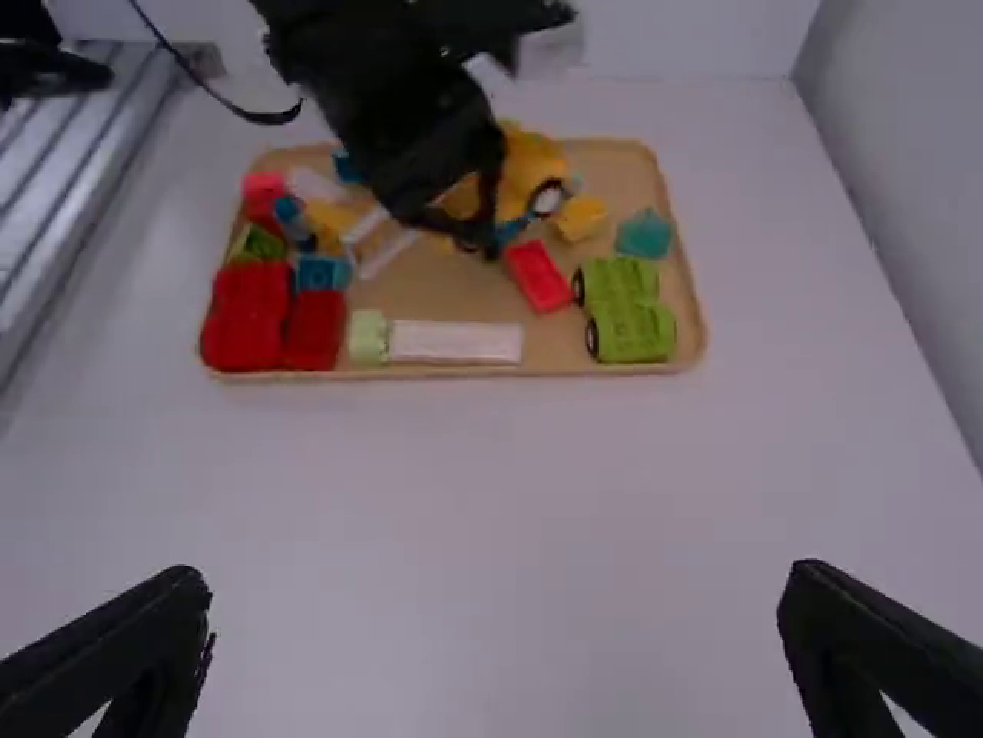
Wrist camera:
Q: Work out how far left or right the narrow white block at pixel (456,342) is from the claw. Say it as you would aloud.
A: Left by twenty-nine millimetres.
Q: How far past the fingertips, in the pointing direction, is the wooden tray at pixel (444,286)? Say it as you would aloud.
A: Three hundred ninety-seven millimetres.
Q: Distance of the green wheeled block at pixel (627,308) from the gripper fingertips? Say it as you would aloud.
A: Three hundred seventy-three millimetres.
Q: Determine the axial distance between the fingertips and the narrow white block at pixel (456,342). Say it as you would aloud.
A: Three hundred thirty-five millimetres.
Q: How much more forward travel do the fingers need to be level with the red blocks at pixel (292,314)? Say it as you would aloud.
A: Three hundred forty-seven millimetres.
